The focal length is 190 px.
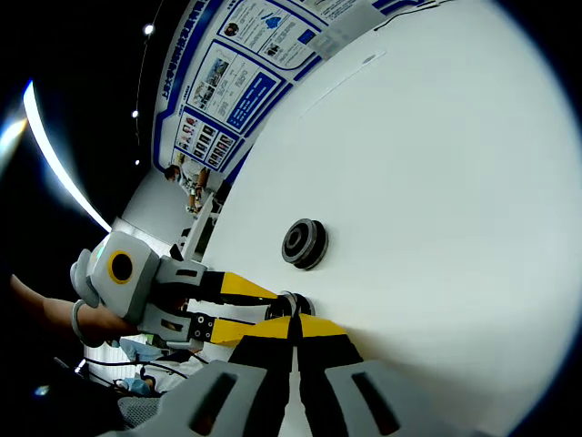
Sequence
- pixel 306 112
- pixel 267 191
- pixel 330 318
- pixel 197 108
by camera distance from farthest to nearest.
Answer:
1. pixel 197 108
2. pixel 306 112
3. pixel 267 191
4. pixel 330 318

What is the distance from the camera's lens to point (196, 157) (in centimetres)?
311.7

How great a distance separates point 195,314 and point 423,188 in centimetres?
18.9

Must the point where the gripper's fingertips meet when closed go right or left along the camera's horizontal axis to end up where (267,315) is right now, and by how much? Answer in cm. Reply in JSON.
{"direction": "left", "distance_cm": 2.5}

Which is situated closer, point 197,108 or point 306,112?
point 306,112

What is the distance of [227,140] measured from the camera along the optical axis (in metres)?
2.691

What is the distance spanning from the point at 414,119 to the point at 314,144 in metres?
0.171

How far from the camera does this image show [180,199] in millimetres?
3841

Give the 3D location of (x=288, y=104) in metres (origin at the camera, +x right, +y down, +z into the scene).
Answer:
(-0.026, -0.547, 0.754)

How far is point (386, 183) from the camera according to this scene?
13.3cm

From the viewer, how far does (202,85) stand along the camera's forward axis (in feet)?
5.977

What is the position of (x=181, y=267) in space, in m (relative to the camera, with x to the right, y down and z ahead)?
(-0.105, 0.039, 0.155)

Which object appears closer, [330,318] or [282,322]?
[282,322]

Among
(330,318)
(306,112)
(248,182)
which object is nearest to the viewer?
(330,318)

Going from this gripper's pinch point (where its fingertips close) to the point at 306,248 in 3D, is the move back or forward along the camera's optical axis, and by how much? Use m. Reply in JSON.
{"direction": "forward", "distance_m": 0.022}

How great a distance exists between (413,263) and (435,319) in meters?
0.034

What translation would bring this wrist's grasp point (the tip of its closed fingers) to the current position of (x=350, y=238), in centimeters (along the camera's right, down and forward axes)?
(3.8, -5.2, 1.4)

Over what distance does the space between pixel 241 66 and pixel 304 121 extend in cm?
208.4

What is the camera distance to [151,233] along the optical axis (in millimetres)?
3407

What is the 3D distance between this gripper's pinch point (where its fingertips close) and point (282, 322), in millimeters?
34

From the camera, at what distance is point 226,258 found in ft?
1.208

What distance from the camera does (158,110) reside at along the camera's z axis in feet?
7.162

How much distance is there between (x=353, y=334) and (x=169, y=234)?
4.486 meters

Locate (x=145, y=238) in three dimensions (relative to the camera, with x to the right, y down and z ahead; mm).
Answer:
(-3270, 286, 3327)

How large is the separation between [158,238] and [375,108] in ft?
14.837

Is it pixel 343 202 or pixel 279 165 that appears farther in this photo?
pixel 279 165

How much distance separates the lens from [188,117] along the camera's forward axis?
233.0 cm
